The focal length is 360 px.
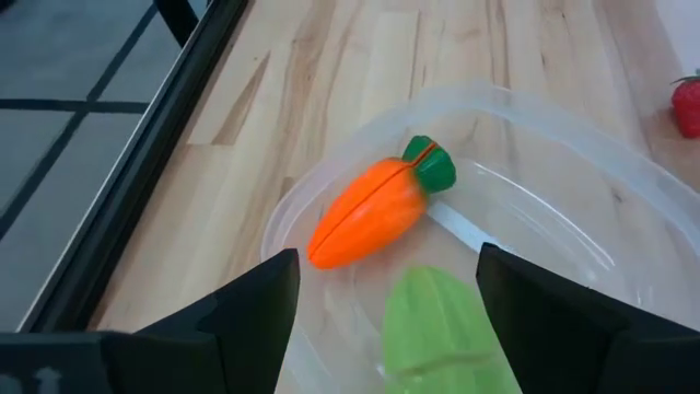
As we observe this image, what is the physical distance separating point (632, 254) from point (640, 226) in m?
0.02

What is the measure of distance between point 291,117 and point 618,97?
0.23 metres

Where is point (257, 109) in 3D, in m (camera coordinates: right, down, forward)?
(-0.075, -0.071, 0.277)

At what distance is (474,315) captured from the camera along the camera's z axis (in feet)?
0.56

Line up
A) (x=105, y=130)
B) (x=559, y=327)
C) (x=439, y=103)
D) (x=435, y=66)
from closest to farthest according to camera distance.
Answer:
(x=559, y=327), (x=439, y=103), (x=435, y=66), (x=105, y=130)

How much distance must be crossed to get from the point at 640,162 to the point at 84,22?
2653 mm

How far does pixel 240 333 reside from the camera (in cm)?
6.6

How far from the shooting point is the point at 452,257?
191mm

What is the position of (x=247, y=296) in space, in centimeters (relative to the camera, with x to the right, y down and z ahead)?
(-2.2, 2.0, 7.3)

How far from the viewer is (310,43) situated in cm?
31.1

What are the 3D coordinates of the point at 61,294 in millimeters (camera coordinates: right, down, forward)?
(-165, 53, 199)

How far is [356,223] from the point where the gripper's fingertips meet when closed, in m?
0.06

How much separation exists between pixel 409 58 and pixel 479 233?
161 mm

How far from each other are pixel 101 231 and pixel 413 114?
0.709 feet

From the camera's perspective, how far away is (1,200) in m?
1.39

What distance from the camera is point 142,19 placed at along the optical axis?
1930 mm

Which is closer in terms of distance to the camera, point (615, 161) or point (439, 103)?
point (615, 161)

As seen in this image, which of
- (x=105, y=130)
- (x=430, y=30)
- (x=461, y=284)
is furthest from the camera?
(x=105, y=130)

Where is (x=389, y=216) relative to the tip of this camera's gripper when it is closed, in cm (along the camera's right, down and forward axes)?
(0.8, -1.2, 6.3)

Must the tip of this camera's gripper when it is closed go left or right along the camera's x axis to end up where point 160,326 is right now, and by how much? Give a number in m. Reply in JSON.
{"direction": "left", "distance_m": 0.044}

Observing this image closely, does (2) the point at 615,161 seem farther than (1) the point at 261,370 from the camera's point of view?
Yes

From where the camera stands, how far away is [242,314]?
0.07 m

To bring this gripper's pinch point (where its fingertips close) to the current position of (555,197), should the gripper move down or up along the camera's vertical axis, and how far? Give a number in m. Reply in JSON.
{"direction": "up", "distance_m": 0.021}

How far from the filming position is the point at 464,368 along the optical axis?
0.523 feet

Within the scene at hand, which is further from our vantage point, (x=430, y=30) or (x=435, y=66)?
(x=430, y=30)

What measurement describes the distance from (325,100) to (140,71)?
71.85 inches

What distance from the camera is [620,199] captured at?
0.20 metres
